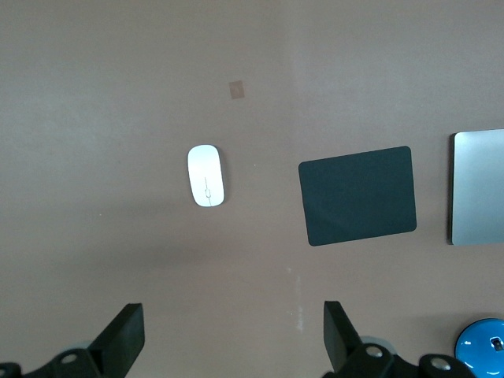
| wrist-cam gripper alignment to the white mouse | Left: 3.3 inches, then up: 3.3 inches |
| jaw tips to the white mouse forward along the approach axis | 15.9 inches |
